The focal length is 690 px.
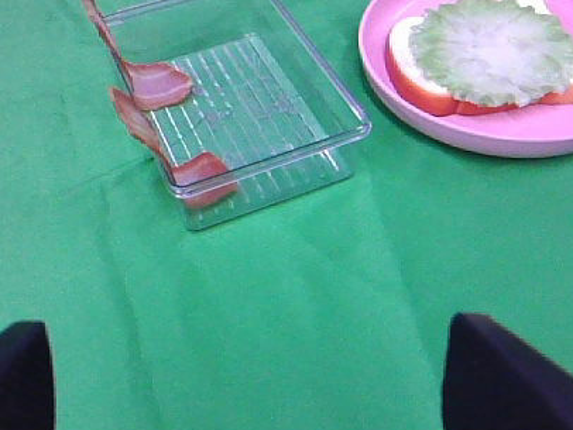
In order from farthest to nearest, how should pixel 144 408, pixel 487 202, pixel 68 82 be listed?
pixel 68 82 → pixel 487 202 → pixel 144 408

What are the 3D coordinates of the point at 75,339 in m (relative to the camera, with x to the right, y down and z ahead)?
(-0.121, 0.071, 0.398)

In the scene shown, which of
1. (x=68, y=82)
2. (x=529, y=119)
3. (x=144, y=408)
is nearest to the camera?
(x=144, y=408)

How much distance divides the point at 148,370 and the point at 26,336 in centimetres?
28.9

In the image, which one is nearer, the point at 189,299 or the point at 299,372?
the point at 299,372

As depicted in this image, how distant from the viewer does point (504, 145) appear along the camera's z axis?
460mm

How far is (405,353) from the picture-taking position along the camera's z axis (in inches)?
15.43

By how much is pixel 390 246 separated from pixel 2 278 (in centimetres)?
24.0

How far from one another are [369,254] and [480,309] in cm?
7.1

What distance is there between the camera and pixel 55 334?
39.9 cm

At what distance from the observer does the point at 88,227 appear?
0.447 m

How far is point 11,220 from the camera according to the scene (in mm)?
451

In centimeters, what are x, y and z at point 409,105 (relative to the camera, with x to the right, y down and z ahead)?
(8.4, -7.5, 47.8)

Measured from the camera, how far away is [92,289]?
0.417m

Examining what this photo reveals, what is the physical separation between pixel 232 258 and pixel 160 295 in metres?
0.049

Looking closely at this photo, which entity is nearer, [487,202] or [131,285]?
[131,285]

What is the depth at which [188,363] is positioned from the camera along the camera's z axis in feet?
1.271

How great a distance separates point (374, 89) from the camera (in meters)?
0.501

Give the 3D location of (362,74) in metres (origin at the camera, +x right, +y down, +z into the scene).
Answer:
(0.058, -0.109, 0.536)

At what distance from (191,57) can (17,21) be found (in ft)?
0.540

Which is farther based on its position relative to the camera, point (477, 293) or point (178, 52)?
point (178, 52)

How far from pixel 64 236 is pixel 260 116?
0.539 ft

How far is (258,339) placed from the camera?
0.396 m
